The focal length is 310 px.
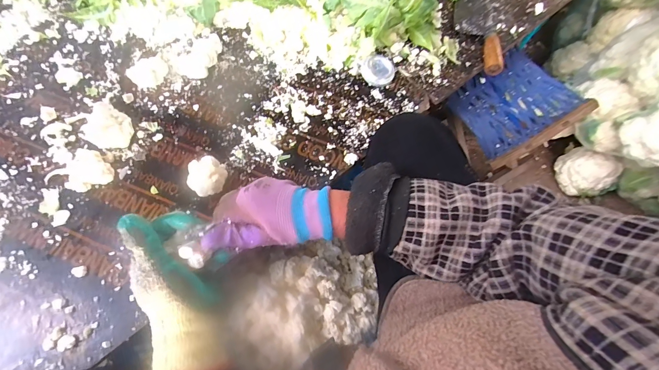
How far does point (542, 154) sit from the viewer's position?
39.59 inches

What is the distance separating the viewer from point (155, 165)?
522 mm

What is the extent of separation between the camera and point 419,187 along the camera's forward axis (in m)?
0.362

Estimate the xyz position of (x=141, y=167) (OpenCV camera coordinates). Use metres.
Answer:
(-0.315, -0.029, 0.520)

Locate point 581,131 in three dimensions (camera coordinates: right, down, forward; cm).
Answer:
(65.7, -14.1, 81.0)

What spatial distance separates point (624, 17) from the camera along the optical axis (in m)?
1.056

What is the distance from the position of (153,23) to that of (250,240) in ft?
1.877

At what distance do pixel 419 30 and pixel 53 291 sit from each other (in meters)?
0.773

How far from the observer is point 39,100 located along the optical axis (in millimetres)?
566

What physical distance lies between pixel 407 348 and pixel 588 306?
0.390ft

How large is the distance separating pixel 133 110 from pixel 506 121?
30.39 inches

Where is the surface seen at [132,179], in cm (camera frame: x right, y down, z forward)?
(-32.3, -0.9, 50.9)

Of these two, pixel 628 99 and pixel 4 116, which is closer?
pixel 4 116

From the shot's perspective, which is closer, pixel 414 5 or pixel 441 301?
pixel 441 301

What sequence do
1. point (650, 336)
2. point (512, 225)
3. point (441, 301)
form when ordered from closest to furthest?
point (650, 336) → point (512, 225) → point (441, 301)

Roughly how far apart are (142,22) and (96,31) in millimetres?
94

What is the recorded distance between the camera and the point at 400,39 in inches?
25.22

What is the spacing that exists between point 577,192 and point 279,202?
0.950 meters

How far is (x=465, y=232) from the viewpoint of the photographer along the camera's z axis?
336 mm

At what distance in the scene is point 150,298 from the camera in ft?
0.971

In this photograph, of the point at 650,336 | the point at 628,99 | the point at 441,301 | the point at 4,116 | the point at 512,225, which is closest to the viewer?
the point at 650,336

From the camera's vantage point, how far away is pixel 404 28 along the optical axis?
636 millimetres

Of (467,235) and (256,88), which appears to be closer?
(467,235)
